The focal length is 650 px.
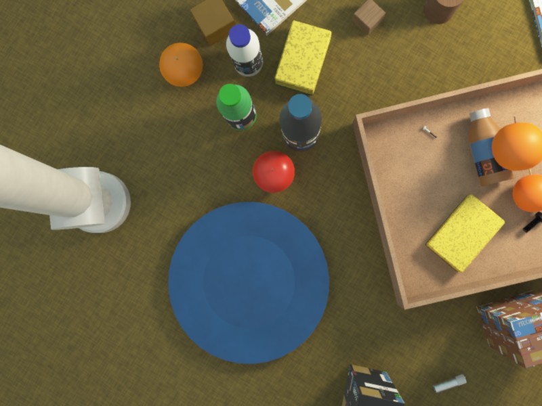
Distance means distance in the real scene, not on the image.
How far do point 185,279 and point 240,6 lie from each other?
45.7 cm

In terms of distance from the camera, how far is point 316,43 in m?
1.022

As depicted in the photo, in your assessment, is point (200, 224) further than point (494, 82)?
Yes

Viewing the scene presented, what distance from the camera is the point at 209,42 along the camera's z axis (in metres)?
1.052

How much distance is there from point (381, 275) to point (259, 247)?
0.201 meters

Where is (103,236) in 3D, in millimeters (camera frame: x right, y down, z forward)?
(-276, 55, 1066)

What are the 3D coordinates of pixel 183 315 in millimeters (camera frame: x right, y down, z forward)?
(-141, 181, 1039)

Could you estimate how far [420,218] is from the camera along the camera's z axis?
1.037m

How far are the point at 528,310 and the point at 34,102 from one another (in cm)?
83.4

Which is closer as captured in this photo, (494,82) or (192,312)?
(494,82)

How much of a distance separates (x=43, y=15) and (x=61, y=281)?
44.6 centimetres

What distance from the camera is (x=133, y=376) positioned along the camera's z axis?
1053 mm

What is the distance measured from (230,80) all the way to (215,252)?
282 mm

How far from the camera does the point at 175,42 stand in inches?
42.31

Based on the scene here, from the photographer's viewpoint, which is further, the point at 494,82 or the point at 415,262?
the point at 415,262

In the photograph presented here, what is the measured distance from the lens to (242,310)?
3.426 ft

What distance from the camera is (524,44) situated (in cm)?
104.4

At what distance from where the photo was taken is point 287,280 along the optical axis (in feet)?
3.421

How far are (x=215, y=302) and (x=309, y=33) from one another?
0.455m

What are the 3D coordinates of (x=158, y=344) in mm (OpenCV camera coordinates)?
(-183, 230, 1053)

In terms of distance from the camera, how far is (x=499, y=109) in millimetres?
1039
